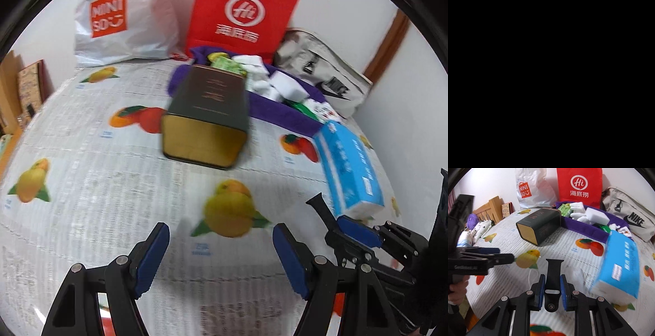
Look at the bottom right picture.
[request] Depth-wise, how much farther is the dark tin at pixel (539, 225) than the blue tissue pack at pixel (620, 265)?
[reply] 0.094 m
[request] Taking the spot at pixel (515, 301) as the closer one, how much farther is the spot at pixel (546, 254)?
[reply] 0.139 m
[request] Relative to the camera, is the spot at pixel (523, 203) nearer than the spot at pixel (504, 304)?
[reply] No
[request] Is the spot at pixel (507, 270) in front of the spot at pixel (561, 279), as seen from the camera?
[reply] No
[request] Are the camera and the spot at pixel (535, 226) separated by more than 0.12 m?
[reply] Yes
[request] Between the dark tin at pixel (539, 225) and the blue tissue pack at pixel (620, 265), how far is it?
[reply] 0.188 m
